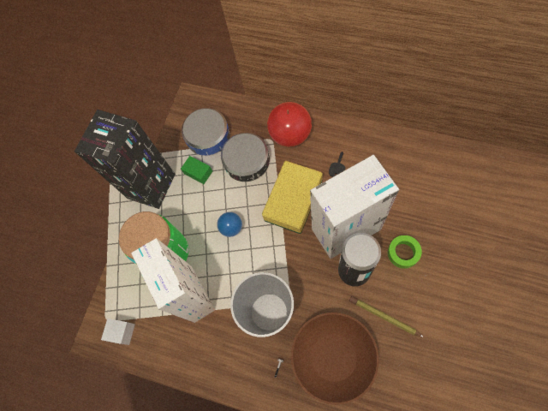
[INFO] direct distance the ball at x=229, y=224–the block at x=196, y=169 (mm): 130
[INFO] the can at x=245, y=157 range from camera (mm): 782
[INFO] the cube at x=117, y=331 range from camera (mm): 699
